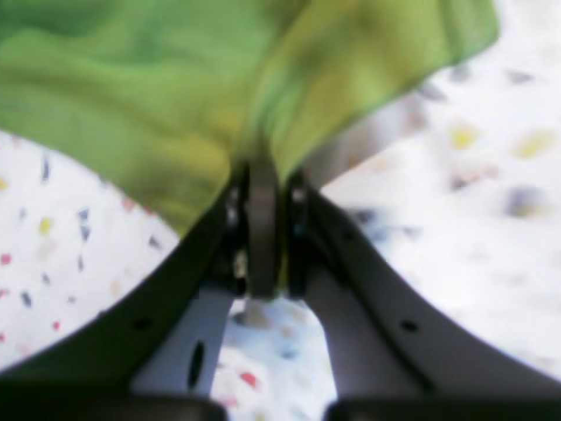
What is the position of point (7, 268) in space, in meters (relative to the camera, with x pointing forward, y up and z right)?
(0.184, -0.034, -0.160)

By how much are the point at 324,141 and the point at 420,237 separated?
6.2 cm

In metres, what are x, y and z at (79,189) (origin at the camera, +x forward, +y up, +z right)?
(0.166, 0.011, -0.106)

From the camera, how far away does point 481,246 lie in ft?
0.467

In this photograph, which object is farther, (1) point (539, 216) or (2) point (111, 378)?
(1) point (539, 216)

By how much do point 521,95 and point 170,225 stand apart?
0.519 ft

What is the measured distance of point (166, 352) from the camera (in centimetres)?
5.4

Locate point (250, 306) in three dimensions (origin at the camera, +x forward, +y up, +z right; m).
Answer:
(0.166, -0.050, -0.016)

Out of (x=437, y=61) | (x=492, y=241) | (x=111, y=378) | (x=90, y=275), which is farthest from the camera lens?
(x=90, y=275)

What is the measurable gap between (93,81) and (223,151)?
65 mm

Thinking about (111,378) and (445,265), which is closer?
(111,378)

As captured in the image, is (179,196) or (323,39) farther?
(179,196)

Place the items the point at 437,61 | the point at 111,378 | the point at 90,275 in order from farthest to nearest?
the point at 90,275 → the point at 437,61 → the point at 111,378

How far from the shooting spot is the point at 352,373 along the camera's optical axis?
73 mm

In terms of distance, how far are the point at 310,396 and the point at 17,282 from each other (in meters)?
0.181

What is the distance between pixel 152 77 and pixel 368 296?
127 millimetres

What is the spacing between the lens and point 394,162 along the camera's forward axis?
0.139 meters

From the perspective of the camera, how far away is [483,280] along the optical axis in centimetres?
14.6

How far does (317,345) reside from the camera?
166 mm

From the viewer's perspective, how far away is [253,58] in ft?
0.427

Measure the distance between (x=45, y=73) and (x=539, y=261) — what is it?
0.764 ft

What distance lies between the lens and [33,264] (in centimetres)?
18.0

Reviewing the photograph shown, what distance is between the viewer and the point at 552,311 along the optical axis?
145 millimetres
